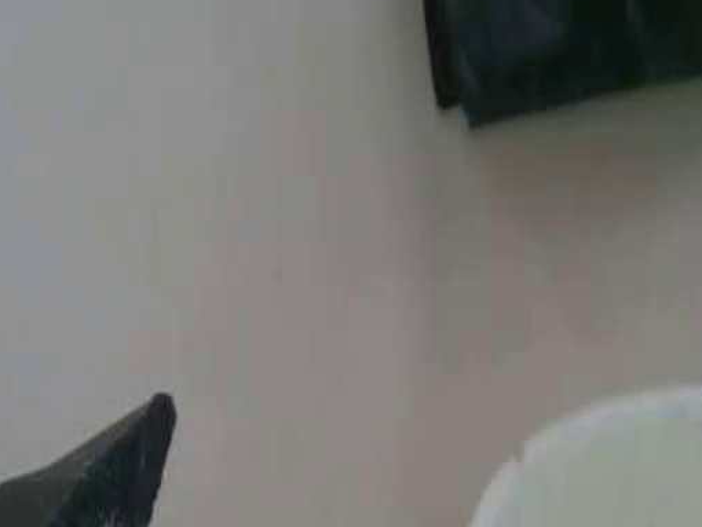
[request] How far back from the lens is point 328,369 in centimetres? Leave out the unit.
[reply] 43.0
[request] From the camera, how far is point 375,392 in centimetres? Leave out the unit.
[reply] 43.6
[request] How far into the scene is point 314,10, counting from the camera in centimetres? Leave out the unit.
[reply] 37.5
[request] What distance separates point 347,224 from the camera in centimetres? Leave out the unit.
[reply] 40.7
